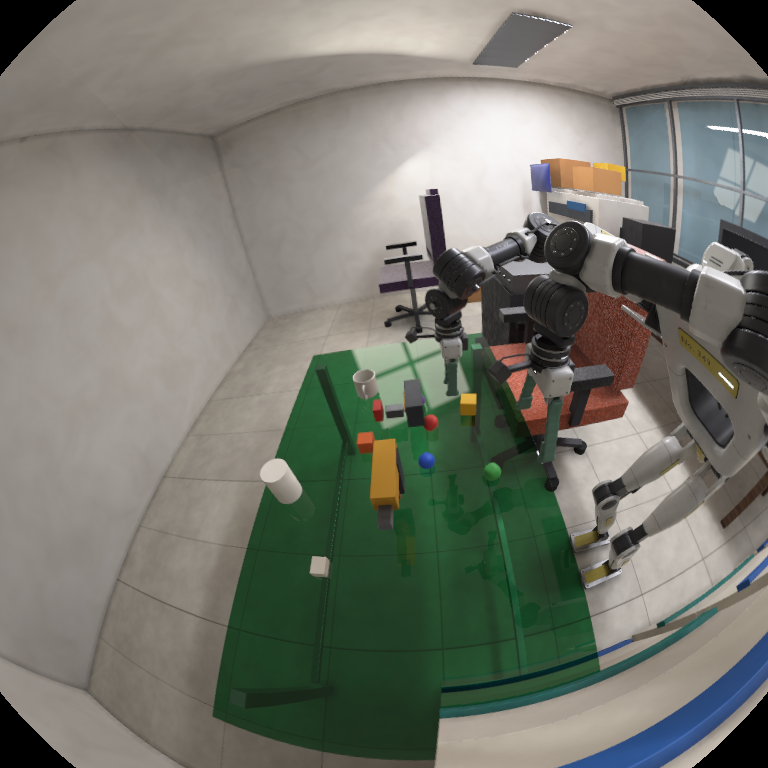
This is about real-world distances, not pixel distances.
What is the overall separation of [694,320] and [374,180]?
388.2 cm

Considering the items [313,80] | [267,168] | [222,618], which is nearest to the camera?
[222,618]

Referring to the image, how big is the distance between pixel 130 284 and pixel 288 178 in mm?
2433

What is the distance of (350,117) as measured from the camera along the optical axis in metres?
2.589

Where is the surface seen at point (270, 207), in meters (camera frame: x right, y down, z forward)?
(-1.527, -2.375, 3.306)

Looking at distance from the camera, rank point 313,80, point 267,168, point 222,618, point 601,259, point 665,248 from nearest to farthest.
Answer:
point 601,259 < point 222,618 < point 665,248 < point 313,80 < point 267,168

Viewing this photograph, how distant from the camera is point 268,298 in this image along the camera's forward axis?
13.568 feet

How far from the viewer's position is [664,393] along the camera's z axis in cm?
168.2

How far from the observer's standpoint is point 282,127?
262.2 centimetres

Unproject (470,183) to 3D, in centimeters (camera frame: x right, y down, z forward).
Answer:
(110.5, -256.1, 308.1)

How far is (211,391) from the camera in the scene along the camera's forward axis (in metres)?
2.841

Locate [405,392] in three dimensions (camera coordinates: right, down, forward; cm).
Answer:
(7.0, 2.8, 96.5)

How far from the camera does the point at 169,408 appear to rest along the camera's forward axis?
2185mm

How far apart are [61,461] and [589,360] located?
3.227 metres

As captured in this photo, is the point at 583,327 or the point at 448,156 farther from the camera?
the point at 448,156

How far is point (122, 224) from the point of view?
154.6 centimetres

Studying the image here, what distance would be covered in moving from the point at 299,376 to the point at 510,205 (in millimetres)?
3423

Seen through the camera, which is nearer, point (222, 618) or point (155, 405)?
point (222, 618)

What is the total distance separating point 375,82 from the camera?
2.251 m

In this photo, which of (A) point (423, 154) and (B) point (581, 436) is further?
(A) point (423, 154)

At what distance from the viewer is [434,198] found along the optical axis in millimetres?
2285

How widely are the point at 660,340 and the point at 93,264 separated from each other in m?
4.129

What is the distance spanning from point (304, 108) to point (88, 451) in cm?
421.3
